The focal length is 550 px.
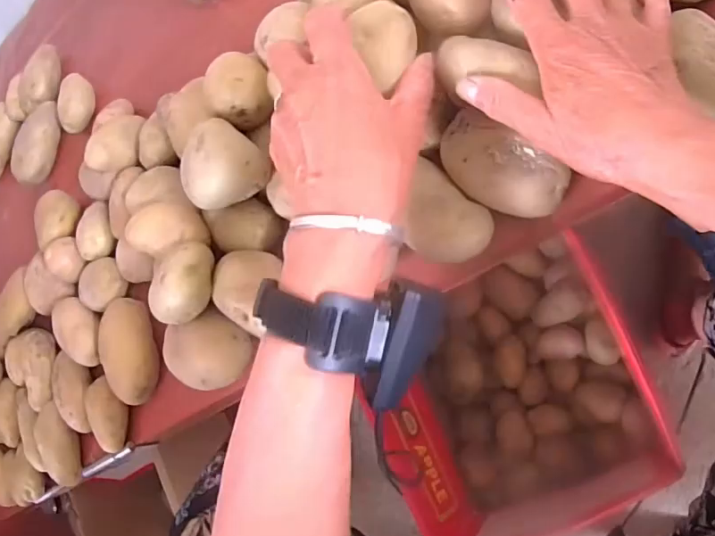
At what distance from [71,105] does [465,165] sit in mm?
456

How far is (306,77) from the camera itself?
0.867 feet

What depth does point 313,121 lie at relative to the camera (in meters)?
0.26

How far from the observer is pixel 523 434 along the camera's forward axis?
641mm

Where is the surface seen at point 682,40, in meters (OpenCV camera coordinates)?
(0.192, -0.144, 0.273)

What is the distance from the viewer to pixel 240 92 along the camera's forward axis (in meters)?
0.38

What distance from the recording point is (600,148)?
22.7cm

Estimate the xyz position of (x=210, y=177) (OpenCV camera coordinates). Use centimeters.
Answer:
(-9.9, -6.1, 35.7)

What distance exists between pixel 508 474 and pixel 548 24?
0.56 m

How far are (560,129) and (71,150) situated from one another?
561 millimetres

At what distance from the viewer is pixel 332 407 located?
252mm

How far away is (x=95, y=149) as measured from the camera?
45.2 cm

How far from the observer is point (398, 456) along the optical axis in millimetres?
508

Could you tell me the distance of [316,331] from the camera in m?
0.24

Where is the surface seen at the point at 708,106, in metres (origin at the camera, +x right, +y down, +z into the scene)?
(0.202, -0.100, 0.267)
